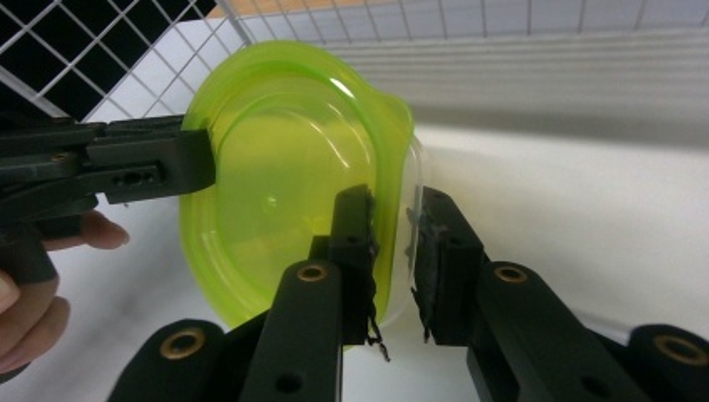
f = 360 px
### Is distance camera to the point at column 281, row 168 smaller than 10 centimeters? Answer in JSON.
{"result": false}

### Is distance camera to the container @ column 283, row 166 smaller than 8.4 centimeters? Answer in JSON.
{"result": false}

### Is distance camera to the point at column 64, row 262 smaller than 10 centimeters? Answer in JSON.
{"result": false}

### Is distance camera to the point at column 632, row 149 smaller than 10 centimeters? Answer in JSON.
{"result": false}

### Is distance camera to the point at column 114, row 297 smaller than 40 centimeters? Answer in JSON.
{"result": true}

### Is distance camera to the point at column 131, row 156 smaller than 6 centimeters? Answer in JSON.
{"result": false}

